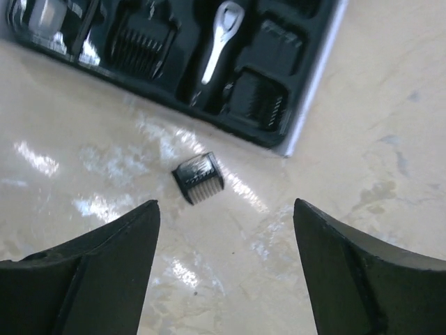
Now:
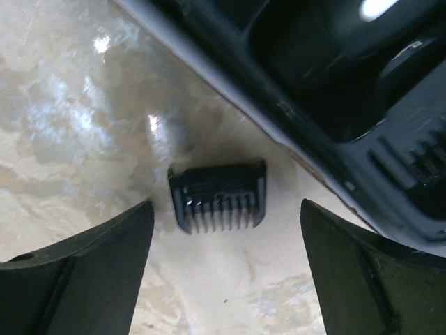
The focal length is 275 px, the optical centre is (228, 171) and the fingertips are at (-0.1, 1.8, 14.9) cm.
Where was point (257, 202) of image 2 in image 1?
[215, 171]
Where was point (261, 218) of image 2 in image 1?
[222, 180]
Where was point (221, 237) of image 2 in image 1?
[210, 202]
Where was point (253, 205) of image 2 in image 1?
[214, 173]
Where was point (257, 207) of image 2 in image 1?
[217, 174]
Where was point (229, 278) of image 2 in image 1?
[227, 233]
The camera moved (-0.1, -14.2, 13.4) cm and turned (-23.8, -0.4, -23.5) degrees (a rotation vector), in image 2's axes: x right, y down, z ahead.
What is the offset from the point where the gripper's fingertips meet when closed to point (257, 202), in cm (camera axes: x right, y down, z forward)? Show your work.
In image 1: (215, 171)
Lens distortion: small
Corrected for the turn = (215, 171) rotated by (23.8, 0.4, 23.5) degrees = (242, 48)
Shift in y = 48 - 202 = -154 px
Pixels from centre = 48 - 171 = -123 px
Depth = (focal length * move down - pixels from centre * move ahead) / shift = (275 * (-14.2) - (-123) * 13.4) / (-154) = (-3905 - (-1648.2)) / (-154) = -2256.8 / (-154) = 14.7 cm
Right of the camera = (x - centre x) * depth / focal length = (257 - 228) * 14.7 / 275 = 1.6 cm
Down from the camera = (y - centre y) * depth / focal length = (202 - 171) * 14.7 / 275 = 1.7 cm
Offset = (right, down, depth) - fingertips = (1.6, 1.7, 14.7) - (-0.1, 1.8, 14.9) = (1.7, -0.1, -0.2) cm
Between the fingers? yes
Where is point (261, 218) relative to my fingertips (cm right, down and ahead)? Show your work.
In image 1: (222, 180)
Lens distortion: small
Corrected for the turn = (222, 180) rotated by (23.8, 0.4, 23.5) degrees = (245, 61)
Shift in y = 61 - 218 = -157 px
Pixels from centre = 61 - 171 = -110 px
Depth = (focal length * move down - pixels from centre * move ahead) / shift = (275 * (-14.2) - (-110) * 13.4) / (-157) = (-3905 - (-1474)) / (-157) = -2431 / (-157) = 15.5 cm
Right of the camera = (x - centre x) * depth / focal length = (261 - 228) * 15.5 / 275 = 1.9 cm
Down from the camera = (y - centre y) * depth / focal length = (218 - 171) * 15.5 / 275 = 2.6 cm
Offset = (right, down, depth) - fingertips = (1.9, 2.6, 15.5) - (-0.1, 1.8, 14.9) = (2.0, 0.8, 0.6) cm
Between the fingers? maybe
